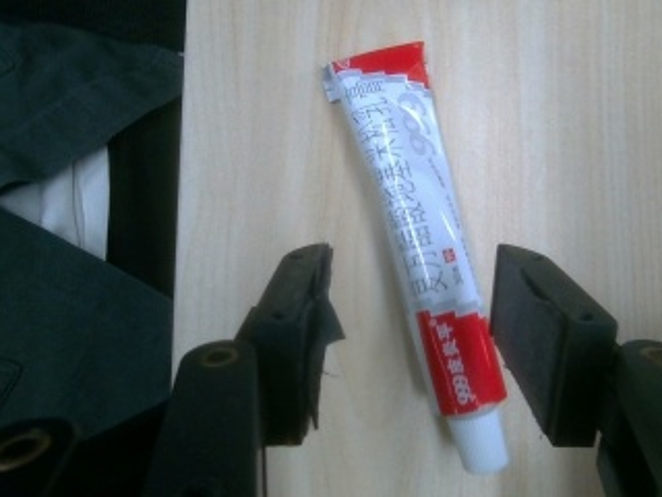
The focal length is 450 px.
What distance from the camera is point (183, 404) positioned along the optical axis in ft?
0.197

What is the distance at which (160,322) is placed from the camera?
0.239 m

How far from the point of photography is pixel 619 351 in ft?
0.216

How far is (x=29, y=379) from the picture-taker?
0.231 m

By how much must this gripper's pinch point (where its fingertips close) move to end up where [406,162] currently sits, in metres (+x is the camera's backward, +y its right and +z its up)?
(-0.023, 0.004, 0.032)

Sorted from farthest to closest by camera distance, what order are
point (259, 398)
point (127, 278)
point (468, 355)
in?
point (127, 278) > point (468, 355) > point (259, 398)

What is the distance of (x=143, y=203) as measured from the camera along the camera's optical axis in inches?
9.62

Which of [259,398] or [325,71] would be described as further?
[325,71]

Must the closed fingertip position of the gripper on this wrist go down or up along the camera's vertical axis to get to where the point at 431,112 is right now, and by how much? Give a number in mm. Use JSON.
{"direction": "up", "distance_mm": 48}

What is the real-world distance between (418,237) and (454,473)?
0.253 feet

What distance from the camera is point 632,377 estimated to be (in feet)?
0.196

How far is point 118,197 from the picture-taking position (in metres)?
0.247

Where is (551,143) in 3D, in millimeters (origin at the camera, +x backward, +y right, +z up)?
(-143, 73, 35)

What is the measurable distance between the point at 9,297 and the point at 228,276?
0.153m

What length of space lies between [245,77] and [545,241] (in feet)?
0.364

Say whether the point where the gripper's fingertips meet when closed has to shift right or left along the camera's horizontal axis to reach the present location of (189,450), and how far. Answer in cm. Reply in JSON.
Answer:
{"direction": "left", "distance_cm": 3.5}

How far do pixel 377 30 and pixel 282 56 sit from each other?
32mm

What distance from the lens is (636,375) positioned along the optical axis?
60 mm

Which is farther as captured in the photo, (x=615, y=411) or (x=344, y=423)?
(x=344, y=423)

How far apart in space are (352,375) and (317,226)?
0.049m

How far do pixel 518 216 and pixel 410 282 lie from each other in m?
0.044

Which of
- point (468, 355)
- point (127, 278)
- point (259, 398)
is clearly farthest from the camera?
point (127, 278)

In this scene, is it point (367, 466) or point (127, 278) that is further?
point (127, 278)

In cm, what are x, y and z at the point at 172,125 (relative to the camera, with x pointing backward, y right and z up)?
(-24.6, -8.3, 6.5)

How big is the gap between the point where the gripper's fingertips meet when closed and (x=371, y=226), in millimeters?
36

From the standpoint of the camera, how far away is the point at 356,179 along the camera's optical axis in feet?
0.474

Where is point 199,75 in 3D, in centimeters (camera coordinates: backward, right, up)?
(-14.7, -4.1, 5.5)
